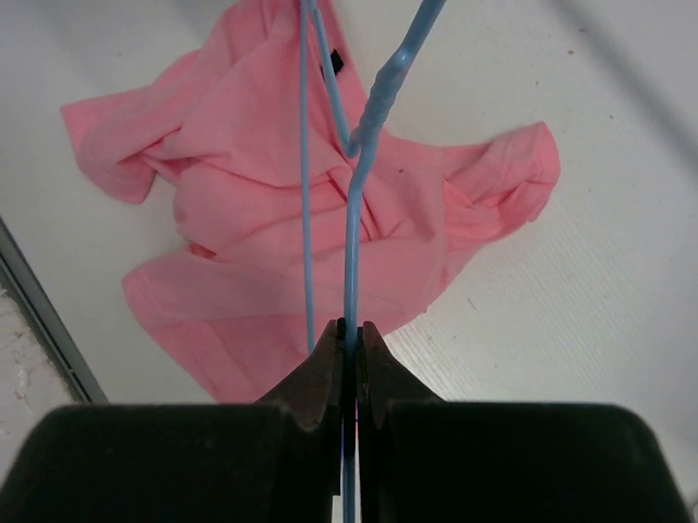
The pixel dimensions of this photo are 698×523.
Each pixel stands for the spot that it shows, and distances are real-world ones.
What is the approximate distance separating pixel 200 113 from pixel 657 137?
38.5 centimetres

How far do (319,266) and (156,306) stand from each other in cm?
12.1

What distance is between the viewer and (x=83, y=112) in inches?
13.74

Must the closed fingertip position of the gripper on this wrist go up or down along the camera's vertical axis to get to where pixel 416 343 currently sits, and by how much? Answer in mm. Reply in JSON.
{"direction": "down", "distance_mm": 39}

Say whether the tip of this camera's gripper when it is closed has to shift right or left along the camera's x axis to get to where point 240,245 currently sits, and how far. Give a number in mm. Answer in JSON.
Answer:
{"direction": "left", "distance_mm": 72}

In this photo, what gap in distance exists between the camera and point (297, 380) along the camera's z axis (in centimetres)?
9.2

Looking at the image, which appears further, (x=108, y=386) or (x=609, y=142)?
(x=609, y=142)

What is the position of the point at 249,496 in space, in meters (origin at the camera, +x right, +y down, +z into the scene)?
(-0.007, 0.016, 0.030)

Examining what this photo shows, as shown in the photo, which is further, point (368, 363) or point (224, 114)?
point (224, 114)

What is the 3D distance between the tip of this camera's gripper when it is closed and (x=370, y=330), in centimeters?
1.7

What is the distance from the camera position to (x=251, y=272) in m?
0.275

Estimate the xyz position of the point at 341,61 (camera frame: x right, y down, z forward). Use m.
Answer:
(-0.009, -0.152, 0.320)

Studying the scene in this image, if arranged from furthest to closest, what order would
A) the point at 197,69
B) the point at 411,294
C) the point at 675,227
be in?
the point at 675,227
the point at 197,69
the point at 411,294

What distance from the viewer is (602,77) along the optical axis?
38.4cm

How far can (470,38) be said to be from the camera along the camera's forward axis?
38.3 centimetres

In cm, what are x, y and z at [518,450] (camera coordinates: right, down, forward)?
(1.2, 1.4, 3.2)

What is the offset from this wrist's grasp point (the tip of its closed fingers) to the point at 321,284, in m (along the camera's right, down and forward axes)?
(-0.020, -0.010, 0.135)

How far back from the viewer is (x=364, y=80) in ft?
1.214

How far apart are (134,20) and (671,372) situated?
539mm

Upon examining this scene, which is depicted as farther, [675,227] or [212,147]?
[675,227]

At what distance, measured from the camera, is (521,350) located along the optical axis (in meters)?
0.339

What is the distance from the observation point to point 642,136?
37.7cm

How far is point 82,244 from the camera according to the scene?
1.095 feet

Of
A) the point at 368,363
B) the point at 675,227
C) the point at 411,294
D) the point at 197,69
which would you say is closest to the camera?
the point at 368,363

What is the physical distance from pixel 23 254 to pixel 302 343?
0.754 feet

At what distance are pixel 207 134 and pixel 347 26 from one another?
17.4 centimetres

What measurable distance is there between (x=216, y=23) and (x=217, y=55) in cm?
3.4
